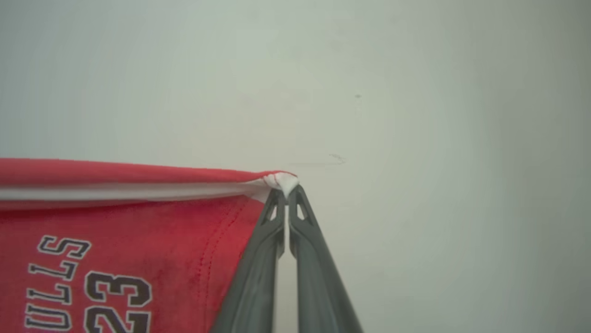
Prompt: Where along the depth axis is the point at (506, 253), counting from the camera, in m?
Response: 0.366 meters

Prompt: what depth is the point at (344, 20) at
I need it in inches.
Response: 18.2 inches

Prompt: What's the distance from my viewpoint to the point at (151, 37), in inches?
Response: 17.2 inches

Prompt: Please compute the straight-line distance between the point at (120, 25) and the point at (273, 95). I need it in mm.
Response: 350 millimeters

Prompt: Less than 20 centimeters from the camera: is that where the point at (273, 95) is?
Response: No

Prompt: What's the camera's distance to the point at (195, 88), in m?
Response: 0.437 meters

